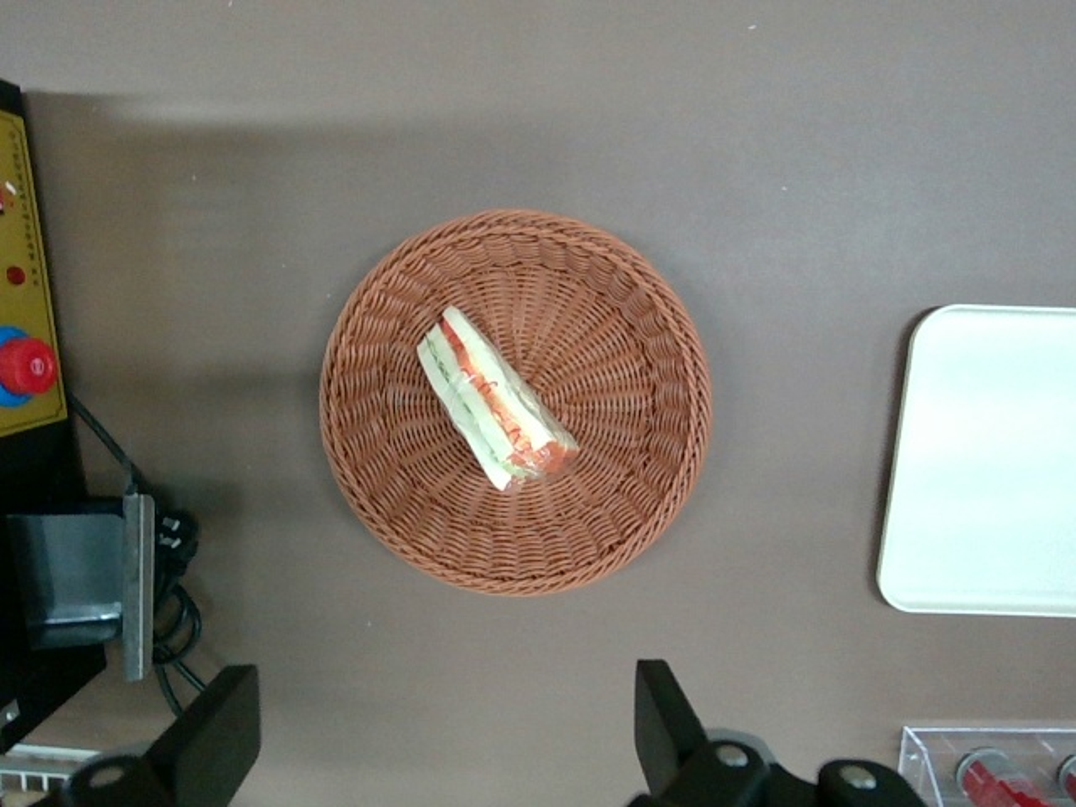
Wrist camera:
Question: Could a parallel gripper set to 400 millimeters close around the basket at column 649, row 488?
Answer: yes

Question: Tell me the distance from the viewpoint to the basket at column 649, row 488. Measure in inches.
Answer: 20.4 inches

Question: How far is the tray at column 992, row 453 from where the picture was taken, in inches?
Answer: 21.3 inches

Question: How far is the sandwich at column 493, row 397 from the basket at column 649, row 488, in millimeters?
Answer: 157 millimeters

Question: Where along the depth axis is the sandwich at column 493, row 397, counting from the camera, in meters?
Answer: 0.442 meters

